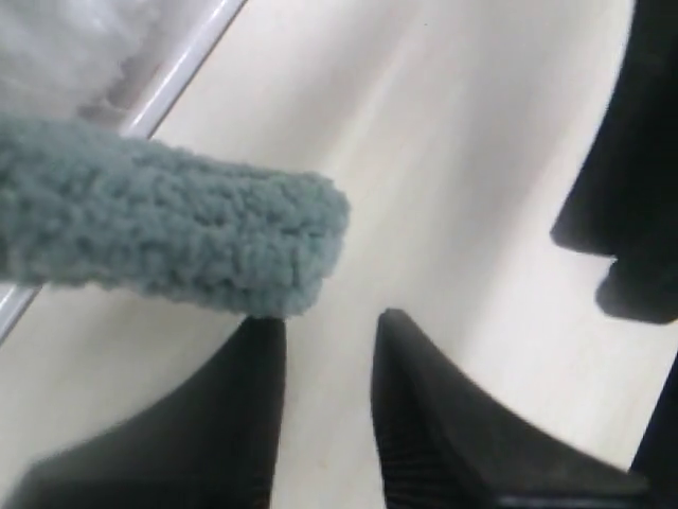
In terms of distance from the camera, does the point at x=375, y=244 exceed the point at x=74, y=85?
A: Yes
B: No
A
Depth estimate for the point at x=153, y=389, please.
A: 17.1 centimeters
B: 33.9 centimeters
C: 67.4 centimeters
A
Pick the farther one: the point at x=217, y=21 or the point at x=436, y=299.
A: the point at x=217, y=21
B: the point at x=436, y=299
B
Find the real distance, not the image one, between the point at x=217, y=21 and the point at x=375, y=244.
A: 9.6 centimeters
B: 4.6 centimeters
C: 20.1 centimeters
A
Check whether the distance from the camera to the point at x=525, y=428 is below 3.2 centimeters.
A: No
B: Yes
A
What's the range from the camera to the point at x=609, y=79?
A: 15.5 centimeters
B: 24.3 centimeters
B
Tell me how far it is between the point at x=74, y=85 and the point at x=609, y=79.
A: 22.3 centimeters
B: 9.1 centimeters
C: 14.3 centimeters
A
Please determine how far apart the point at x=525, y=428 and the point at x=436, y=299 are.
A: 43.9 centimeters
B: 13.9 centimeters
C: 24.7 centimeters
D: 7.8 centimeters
B
